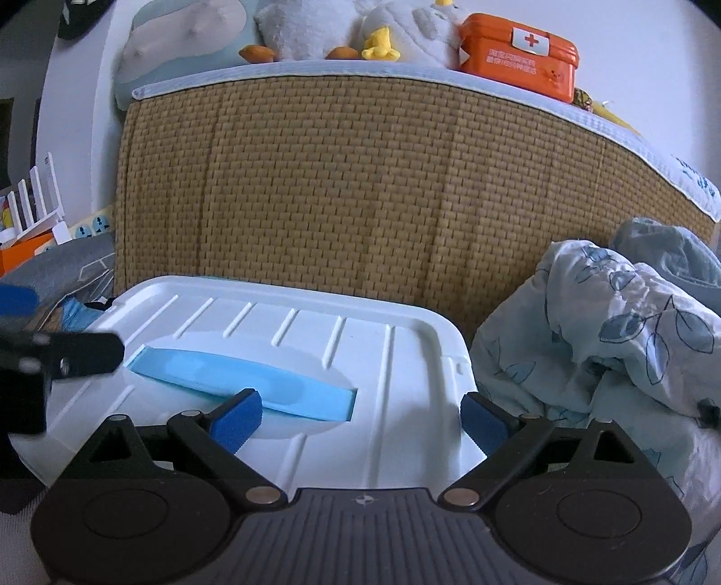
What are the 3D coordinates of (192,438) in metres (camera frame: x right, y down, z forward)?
(-0.044, 0.031, 0.075)

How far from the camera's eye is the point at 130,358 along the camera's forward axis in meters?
0.155

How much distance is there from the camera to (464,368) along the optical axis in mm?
165

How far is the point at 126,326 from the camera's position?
17.6cm

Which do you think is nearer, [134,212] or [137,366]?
[137,366]

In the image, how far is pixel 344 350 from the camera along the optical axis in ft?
0.596

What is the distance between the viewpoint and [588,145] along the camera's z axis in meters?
0.360

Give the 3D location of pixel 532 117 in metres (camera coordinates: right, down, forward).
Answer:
(0.237, -0.280, 0.357)

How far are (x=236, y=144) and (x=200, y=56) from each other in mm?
217

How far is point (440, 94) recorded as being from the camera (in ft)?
1.182

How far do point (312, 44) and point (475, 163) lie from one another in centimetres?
32.3

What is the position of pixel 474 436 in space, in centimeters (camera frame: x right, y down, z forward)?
(4.3, 4.4, 11.6)

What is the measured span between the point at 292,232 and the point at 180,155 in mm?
221

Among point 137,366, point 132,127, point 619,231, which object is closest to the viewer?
point 137,366

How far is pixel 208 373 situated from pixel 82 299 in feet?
1.284

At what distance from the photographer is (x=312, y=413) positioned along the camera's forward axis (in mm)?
140

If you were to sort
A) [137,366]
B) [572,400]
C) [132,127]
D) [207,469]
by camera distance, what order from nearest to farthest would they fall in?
1. [207,469]
2. [137,366]
3. [572,400]
4. [132,127]

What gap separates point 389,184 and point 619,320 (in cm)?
31.9

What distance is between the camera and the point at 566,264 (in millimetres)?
276

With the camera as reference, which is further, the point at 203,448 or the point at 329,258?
the point at 329,258

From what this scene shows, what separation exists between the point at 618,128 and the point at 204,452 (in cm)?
61.5

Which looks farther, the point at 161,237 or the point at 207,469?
the point at 161,237

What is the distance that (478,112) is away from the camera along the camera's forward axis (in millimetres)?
365
